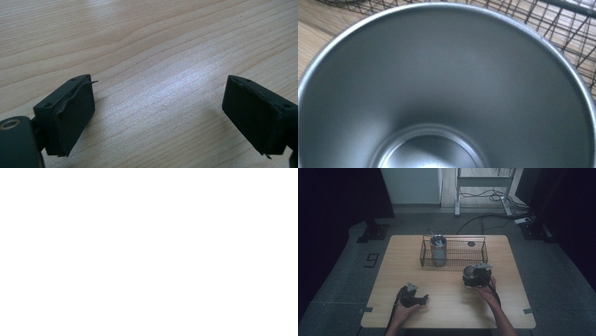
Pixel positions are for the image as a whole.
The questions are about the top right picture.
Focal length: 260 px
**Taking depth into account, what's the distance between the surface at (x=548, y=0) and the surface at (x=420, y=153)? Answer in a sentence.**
That's roughly 98 mm.

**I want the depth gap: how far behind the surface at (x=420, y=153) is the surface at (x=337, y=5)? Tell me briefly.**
Estimated 121 mm.

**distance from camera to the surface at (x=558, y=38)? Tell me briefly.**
Roughly 234 mm.

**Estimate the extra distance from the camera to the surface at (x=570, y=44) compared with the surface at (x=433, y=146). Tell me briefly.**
111 mm behind.

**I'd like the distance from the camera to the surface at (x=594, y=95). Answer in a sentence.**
The camera is 204 mm from the surface at (x=594, y=95).

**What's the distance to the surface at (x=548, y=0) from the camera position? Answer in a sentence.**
The surface at (x=548, y=0) sits about 137 mm away.

